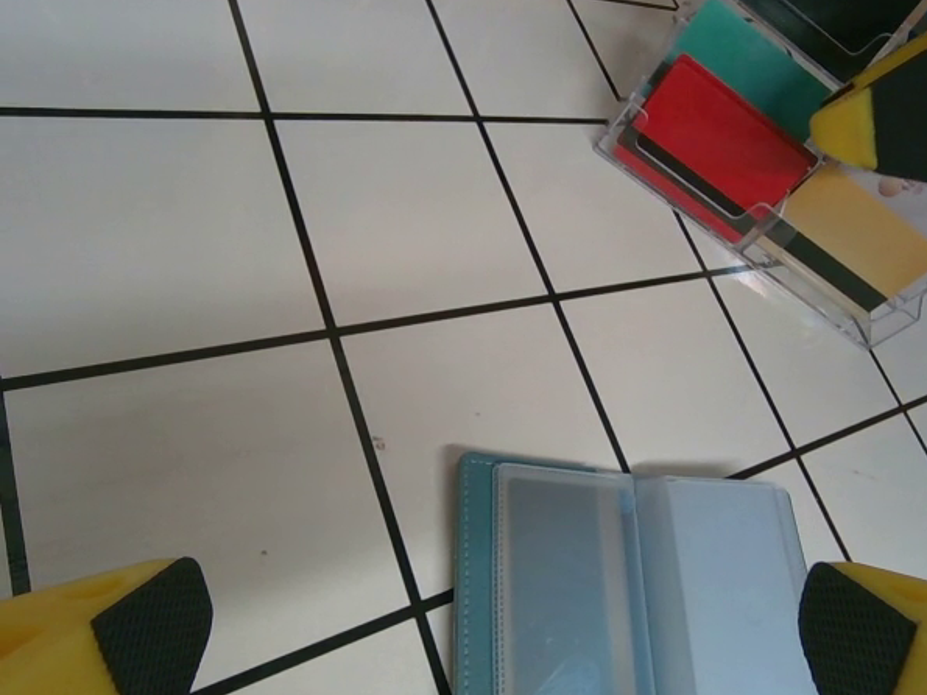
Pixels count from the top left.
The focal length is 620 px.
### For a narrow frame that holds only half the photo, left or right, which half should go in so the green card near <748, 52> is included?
Right.

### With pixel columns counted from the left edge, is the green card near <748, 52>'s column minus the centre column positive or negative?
Positive.

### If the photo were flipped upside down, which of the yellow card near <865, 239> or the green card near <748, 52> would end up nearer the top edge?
The yellow card.

